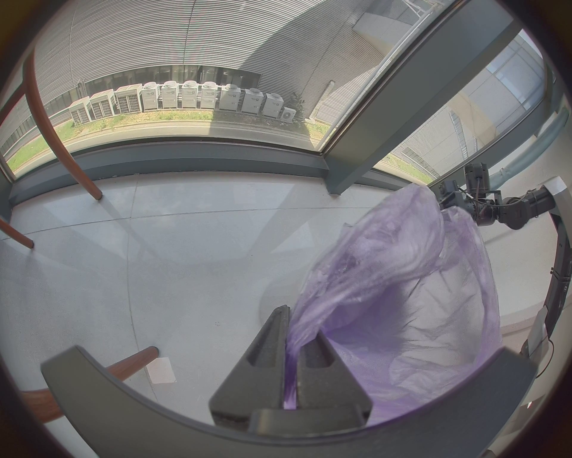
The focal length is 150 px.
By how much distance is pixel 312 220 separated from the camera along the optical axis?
0.514 m

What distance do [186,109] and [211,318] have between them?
1.698ft

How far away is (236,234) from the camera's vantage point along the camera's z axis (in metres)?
0.386

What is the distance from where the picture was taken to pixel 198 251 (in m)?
0.332

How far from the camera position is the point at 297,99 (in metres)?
0.361

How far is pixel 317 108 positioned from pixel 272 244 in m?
0.430

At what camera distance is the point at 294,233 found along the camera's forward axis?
0.465 metres

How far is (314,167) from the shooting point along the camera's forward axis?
53.7 cm

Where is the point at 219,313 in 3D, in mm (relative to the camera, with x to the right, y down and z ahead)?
(-149, 186, 300)

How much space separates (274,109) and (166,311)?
0.576 metres

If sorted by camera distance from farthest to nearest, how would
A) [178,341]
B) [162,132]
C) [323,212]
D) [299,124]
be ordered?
[323,212]
[299,124]
[162,132]
[178,341]

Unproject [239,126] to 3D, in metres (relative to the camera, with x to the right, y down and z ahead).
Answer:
(-0.144, -0.305, 0.402)

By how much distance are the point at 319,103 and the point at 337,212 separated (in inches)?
15.09

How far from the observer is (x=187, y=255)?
0.318 m

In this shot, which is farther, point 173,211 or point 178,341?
point 173,211

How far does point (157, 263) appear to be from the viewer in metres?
0.283

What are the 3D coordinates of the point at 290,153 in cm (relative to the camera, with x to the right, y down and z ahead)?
(1.4, -26.7, 51.7)

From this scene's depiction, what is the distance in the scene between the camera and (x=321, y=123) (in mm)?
451

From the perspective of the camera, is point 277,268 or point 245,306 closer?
point 245,306

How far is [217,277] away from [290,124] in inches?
19.19

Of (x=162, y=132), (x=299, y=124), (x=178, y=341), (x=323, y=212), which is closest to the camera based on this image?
(x=178, y=341)

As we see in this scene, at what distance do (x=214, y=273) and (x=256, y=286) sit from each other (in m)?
0.104

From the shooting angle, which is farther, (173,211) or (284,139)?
(284,139)
